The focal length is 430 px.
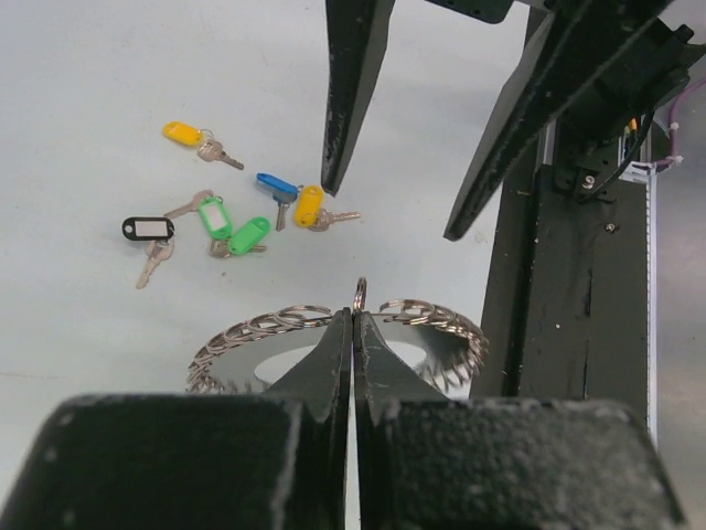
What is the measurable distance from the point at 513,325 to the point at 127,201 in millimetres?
401

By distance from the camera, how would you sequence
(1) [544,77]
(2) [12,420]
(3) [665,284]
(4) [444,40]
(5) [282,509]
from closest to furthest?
(5) [282,509] → (1) [544,77] → (2) [12,420] → (3) [665,284] → (4) [444,40]

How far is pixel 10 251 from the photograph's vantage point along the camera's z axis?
40.0cm

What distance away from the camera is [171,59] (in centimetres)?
50.1

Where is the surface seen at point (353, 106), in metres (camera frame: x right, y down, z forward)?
(-0.001, -0.050, 0.132)

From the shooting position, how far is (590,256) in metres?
0.44

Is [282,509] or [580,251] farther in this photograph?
[580,251]

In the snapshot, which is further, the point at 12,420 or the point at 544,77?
the point at 12,420

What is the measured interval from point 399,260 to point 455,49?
304 millimetres

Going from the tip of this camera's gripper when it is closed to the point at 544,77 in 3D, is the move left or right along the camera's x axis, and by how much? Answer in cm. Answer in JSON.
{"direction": "right", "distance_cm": 5.1}

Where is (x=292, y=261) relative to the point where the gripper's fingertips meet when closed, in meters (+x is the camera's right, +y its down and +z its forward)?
(-0.060, -0.025, 0.269)

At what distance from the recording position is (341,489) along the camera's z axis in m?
0.07

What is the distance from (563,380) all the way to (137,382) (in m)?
0.38

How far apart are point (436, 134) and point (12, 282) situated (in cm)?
44.9

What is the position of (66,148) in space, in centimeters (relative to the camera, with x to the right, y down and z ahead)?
(-30.3, -12.5, 44.6)

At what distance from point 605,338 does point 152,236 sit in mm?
441

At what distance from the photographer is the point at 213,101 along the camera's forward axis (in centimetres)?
48.2

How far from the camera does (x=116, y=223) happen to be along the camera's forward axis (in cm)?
41.9

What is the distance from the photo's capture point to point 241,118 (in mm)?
476

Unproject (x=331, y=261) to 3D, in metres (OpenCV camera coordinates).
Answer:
(-0.025, -0.007, 0.421)

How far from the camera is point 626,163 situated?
456 mm

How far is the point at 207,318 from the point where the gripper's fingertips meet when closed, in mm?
278

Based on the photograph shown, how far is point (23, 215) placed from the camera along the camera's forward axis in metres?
0.41

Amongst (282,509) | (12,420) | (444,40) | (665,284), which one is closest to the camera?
(282,509)

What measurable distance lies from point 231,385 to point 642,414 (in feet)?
1.23

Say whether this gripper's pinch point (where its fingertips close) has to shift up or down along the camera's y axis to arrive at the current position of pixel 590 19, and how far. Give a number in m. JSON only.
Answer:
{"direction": "up", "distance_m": 0.077}

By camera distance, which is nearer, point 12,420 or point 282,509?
point 282,509
